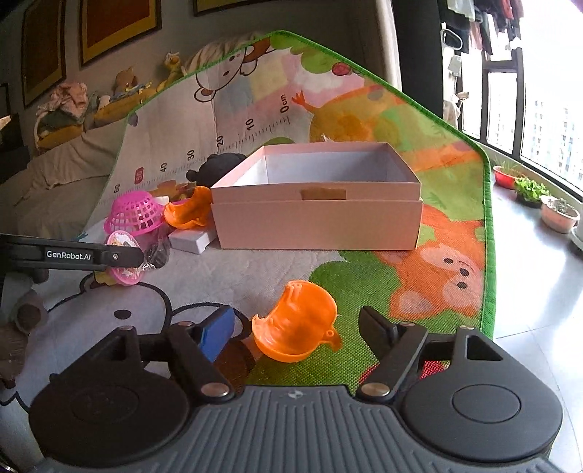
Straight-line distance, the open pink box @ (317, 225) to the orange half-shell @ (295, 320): 0.124 meters.
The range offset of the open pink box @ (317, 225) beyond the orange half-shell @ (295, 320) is 0.108 meters.
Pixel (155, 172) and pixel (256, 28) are 0.938 meters apart.
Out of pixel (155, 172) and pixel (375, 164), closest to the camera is pixel (375, 164).
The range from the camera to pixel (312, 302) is 0.143 meters.
